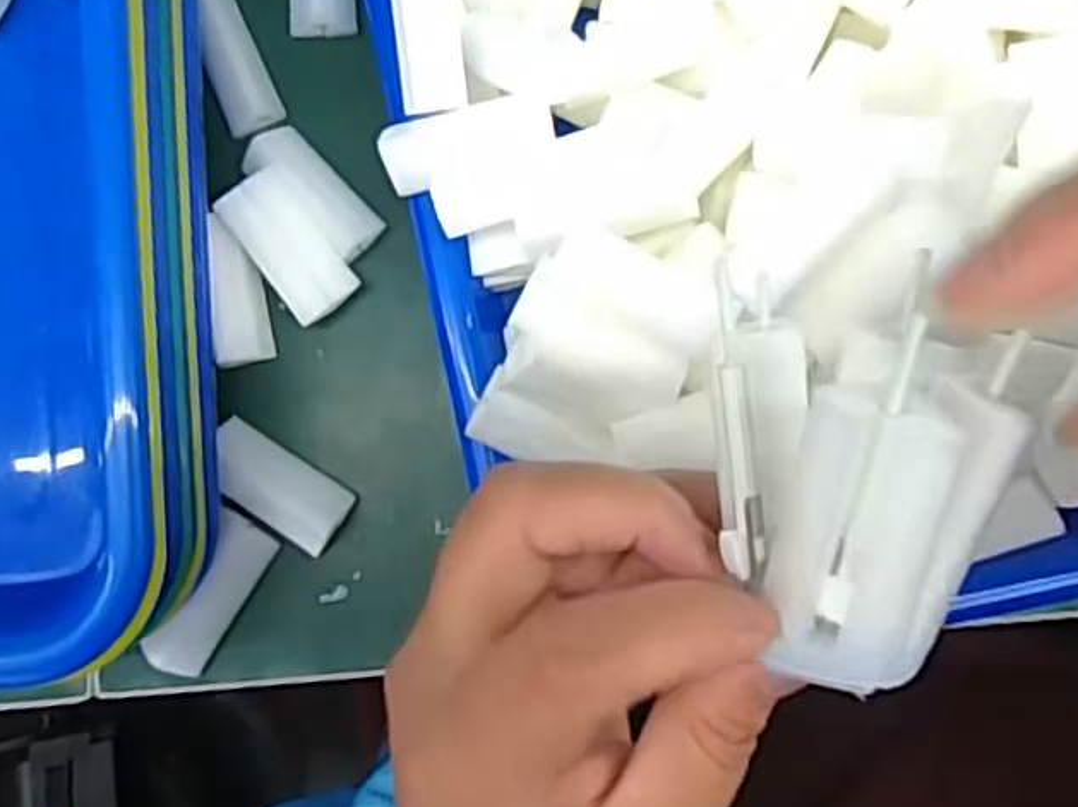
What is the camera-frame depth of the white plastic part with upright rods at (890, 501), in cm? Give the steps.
Opposite edges: (917, 262), (917, 672)
Actual span across the line of sight ≈ 7.1 cm
Apparent span = 672 - 262 = 410 px
Focal length ≈ 1040 px
Depth = focal length × actual span / apparent span = 1040 × 7.1 / 410 = 18.0 cm
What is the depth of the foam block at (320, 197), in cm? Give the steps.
Opposite edges: (255, 135), (369, 249)
Actual span across the line of sight ≈ 4.9 cm
Apparent span = √((369 - 255)² + (249 - 135)²) = 161 px
Depth = focal length × actual span / apparent span = 1040 × 4.9 / 161 = 31.7 cm
